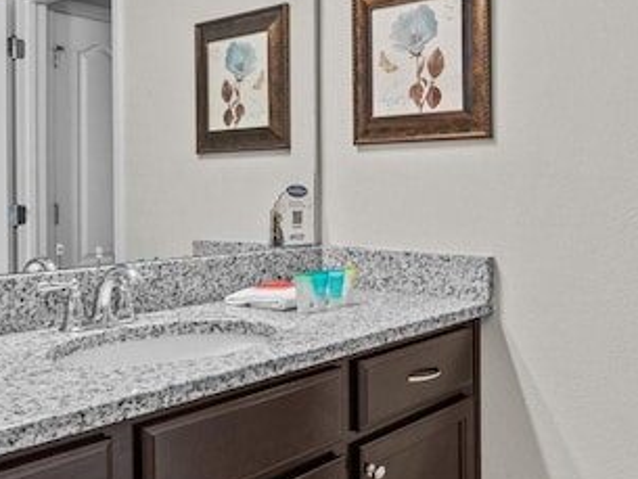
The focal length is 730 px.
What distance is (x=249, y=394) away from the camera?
1279 mm

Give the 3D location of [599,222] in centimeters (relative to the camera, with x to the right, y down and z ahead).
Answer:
(64, -4, 161)

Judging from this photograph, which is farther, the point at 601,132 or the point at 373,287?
the point at 373,287

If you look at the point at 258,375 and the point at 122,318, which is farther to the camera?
the point at 122,318

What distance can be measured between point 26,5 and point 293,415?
1065mm

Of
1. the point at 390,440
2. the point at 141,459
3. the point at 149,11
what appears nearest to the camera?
the point at 141,459

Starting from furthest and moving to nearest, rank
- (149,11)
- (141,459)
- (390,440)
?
(149,11)
(390,440)
(141,459)

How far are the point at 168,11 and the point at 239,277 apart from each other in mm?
720

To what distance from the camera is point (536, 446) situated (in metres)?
1.74

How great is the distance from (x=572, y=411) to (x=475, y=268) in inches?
16.2

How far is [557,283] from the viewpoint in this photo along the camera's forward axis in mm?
1689

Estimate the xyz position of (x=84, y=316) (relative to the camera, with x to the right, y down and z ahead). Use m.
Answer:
(-0.50, 0.17, 1.71)

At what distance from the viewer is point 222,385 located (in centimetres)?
121

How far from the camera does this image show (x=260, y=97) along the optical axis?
85.0 inches

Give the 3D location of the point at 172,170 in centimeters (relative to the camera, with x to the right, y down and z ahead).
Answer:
(-37, -18, 200)

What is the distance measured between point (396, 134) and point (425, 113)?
0.11 m

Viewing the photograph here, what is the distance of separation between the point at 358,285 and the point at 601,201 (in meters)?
0.77

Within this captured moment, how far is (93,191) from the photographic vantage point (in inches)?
72.0

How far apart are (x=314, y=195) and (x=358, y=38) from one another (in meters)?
0.48

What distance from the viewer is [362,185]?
2.12 m

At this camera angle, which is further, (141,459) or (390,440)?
(390,440)

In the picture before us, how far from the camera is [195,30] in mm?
2045

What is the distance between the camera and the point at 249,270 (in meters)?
2.07
